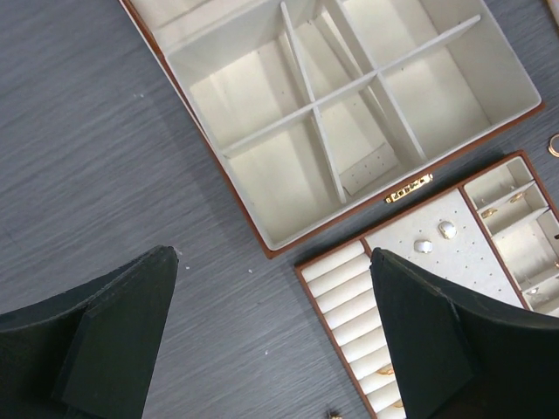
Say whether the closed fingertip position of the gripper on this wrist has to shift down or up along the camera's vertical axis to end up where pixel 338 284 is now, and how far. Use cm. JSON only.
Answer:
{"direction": "down", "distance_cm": 4.2}

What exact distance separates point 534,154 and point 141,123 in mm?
352

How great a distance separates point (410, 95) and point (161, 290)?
0.269m

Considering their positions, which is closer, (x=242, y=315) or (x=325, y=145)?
(x=325, y=145)

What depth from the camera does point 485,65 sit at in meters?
0.270

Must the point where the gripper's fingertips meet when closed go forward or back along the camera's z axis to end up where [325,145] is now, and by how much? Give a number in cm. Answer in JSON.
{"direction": "forward", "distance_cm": 11.4}

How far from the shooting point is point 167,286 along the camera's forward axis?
13.6cm

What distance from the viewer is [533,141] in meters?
0.302

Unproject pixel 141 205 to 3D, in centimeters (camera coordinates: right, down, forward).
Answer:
(-12.4, -0.5, 30.6)

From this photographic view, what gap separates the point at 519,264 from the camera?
0.964 feet

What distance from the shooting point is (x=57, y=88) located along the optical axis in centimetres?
31.1

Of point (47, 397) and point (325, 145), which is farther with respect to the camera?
point (325, 145)

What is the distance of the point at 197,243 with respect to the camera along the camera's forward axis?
11.98 inches

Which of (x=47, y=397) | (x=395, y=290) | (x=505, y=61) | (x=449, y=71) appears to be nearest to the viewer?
(x=47, y=397)

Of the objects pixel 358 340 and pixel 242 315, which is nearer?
pixel 358 340

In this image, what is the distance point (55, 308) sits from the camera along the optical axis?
0.079 m

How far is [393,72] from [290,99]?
9.3 centimetres

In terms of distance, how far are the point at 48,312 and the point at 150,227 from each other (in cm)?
23.8

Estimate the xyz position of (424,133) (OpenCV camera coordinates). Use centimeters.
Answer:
(12.6, -6.9, 29.9)

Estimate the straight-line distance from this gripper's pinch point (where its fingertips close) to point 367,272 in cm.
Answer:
15.6

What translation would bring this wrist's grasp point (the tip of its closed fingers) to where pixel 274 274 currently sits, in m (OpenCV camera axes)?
(-0.002, 0.037, 0.153)

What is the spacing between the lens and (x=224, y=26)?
249 millimetres

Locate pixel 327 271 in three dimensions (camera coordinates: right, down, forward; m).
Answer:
(0.039, 0.050, 0.283)

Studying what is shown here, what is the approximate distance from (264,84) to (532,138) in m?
0.243

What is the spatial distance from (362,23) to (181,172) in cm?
21.0

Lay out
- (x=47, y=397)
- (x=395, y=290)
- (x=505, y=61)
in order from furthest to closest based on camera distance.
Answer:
1. (x=505, y=61)
2. (x=395, y=290)
3. (x=47, y=397)

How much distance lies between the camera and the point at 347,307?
0.922 feet
